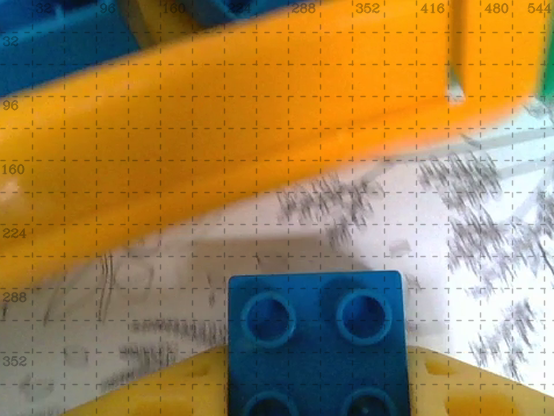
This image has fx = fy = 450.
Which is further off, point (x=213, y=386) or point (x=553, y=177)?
My answer is point (x=553, y=177).
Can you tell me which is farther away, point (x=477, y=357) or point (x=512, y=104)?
Looks like point (x=477, y=357).
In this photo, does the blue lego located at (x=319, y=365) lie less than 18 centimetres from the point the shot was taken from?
yep
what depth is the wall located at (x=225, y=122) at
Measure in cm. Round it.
Around 7 centimetres.
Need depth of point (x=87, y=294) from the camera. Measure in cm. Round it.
About 11 centimetres.
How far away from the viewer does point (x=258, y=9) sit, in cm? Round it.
The depth is 9 centimetres.
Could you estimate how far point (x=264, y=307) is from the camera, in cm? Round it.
Point (x=264, y=307) sits about 8 centimetres away.
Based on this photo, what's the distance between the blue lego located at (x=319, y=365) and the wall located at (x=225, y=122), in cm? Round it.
~4 centimetres
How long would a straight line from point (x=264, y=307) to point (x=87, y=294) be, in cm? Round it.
Just about 5 centimetres.
